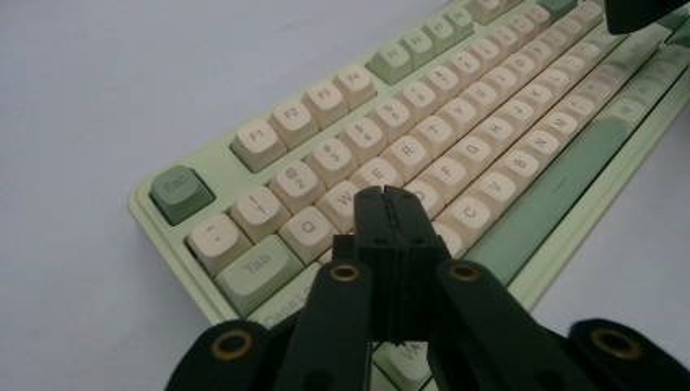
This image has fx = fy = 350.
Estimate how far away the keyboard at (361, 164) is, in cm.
16.5
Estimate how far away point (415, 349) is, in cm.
10.9
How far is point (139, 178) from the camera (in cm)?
18.2
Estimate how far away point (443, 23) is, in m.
0.20
